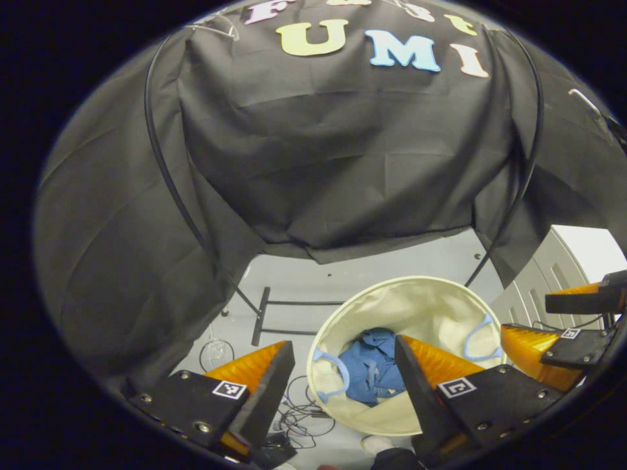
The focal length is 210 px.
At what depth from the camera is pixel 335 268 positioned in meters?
0.994

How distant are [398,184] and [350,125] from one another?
1.157ft

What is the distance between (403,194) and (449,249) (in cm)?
40.6

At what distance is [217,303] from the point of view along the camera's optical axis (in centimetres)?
95.9

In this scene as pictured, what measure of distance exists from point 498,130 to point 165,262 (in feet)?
5.239

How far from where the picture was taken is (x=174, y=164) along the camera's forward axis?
670 millimetres

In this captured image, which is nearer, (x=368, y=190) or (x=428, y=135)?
(x=428, y=135)

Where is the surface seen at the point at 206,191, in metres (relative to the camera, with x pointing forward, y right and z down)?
(0.827, -0.486, -0.216)

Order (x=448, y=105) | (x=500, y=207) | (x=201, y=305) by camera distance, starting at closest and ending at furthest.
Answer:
(x=448, y=105)
(x=500, y=207)
(x=201, y=305)

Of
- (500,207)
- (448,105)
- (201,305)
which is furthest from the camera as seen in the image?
(201,305)

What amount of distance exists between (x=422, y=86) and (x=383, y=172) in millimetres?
467

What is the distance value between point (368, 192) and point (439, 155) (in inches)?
14.77

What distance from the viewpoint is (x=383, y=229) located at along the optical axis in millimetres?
992

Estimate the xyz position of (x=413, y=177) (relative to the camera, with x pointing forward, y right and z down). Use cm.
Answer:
(79.2, 42.4, -28.4)

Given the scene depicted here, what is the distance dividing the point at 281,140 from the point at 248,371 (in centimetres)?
84.2

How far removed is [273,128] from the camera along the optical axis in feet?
2.371

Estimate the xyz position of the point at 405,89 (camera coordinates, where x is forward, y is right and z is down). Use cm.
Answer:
(54.4, 31.7, -63.1)

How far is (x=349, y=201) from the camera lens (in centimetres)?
92.1

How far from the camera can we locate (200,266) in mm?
863

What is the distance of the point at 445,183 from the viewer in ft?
2.588

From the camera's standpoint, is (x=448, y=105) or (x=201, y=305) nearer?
(x=448, y=105)

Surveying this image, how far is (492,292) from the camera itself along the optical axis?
66.9cm

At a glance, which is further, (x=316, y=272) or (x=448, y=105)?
(x=316, y=272)
